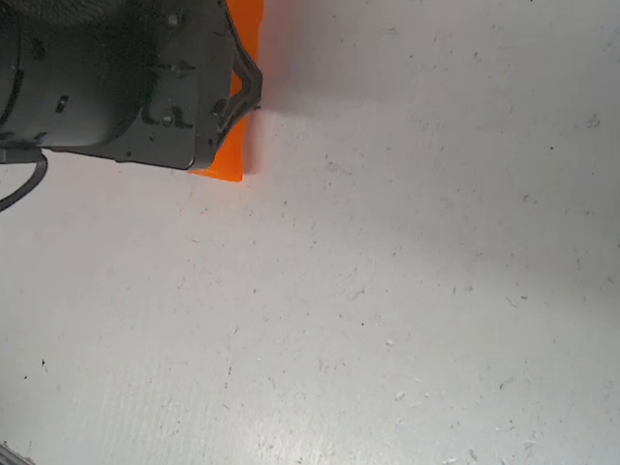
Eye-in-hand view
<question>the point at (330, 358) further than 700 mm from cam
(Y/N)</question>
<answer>N.</answer>
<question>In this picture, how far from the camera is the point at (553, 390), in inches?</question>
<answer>The camera is 11 in from the point at (553, 390).</answer>
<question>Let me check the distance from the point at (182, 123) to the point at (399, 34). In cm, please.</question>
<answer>Approximately 14 cm.</answer>
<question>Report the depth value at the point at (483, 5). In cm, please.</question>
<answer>28 cm from the camera.</answer>
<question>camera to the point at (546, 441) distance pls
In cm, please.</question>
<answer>About 27 cm from the camera.</answer>
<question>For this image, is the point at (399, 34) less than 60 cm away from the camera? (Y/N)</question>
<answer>Y.</answer>
